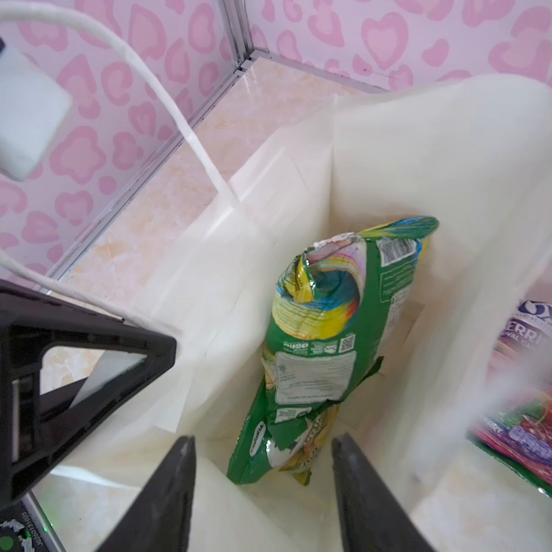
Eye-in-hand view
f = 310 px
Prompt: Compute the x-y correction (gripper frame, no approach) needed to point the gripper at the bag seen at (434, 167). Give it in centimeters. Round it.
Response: Move 10 centimeters right and 6 centimeters up.

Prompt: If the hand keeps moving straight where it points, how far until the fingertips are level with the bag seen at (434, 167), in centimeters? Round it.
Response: Around 13 centimeters forward.

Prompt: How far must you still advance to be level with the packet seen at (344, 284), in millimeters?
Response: 107 millimeters more.

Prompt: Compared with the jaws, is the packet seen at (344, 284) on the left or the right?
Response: Easy: right.

